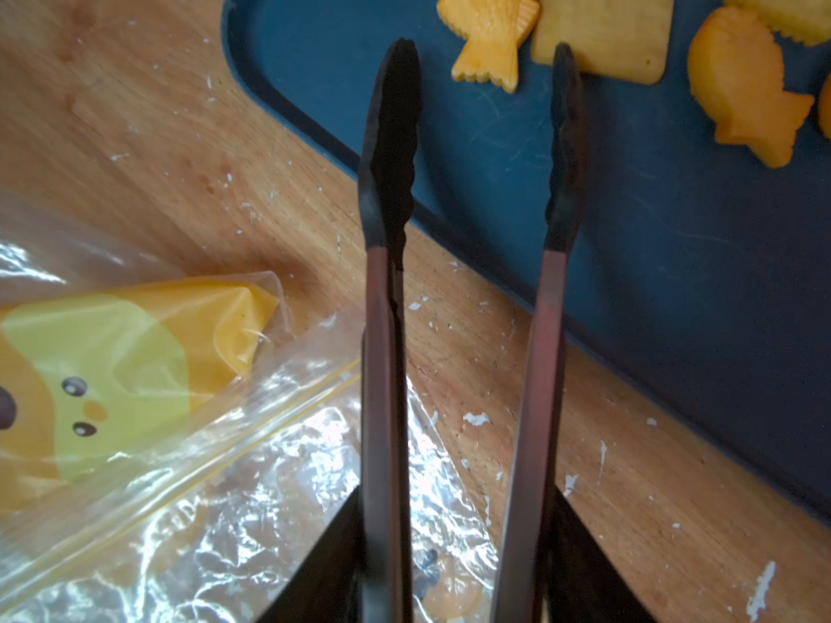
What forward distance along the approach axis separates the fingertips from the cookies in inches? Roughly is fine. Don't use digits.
Four inches.

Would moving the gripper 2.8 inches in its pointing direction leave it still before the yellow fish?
Yes.

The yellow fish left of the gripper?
No.

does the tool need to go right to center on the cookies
Yes.

